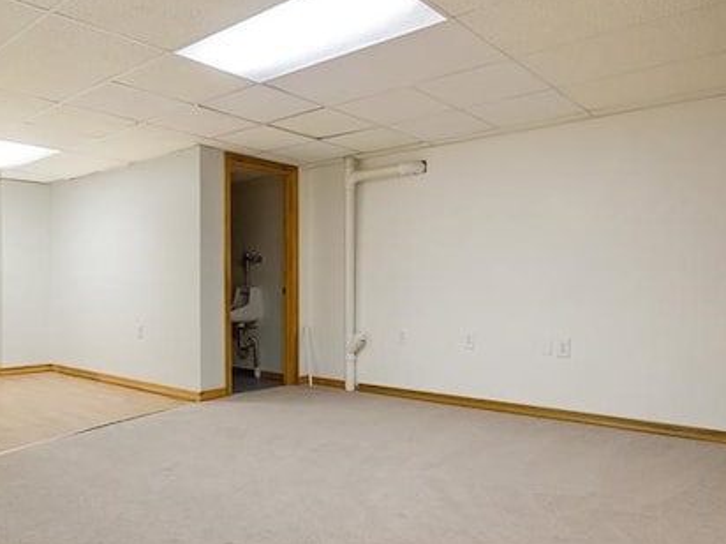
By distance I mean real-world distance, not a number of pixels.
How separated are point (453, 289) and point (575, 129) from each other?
1.45 metres

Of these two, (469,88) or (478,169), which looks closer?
(469,88)

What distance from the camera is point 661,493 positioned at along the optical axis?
9.32 ft

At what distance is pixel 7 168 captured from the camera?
18.7ft

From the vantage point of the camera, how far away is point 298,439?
3626 millimetres

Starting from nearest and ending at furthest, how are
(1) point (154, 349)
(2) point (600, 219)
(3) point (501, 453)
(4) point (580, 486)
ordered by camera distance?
1. (4) point (580, 486)
2. (3) point (501, 453)
3. (2) point (600, 219)
4. (1) point (154, 349)

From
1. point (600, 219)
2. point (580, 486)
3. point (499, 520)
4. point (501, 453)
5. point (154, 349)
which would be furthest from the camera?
point (154, 349)

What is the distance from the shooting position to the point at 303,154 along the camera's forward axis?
17.4 ft

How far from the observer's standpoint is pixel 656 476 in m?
3.10

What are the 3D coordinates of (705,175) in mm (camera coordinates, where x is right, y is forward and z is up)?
(2086, 3932, 583)

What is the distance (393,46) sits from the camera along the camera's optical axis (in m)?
2.99

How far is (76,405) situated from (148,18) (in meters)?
3.27

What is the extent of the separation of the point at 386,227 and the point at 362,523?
325 cm

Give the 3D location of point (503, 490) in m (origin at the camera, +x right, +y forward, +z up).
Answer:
(0.65, 2.81, -1.03)

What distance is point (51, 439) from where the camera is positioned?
139 inches

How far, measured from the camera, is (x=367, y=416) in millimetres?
4316

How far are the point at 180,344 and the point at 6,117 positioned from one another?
2177 mm

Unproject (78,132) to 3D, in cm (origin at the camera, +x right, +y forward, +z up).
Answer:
(-216, 437, 105)

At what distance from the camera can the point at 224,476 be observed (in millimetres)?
2883

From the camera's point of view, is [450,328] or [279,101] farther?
[450,328]

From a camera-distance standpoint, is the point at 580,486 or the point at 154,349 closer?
the point at 580,486

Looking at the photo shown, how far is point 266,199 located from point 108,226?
169 centimetres

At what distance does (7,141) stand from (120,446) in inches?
112
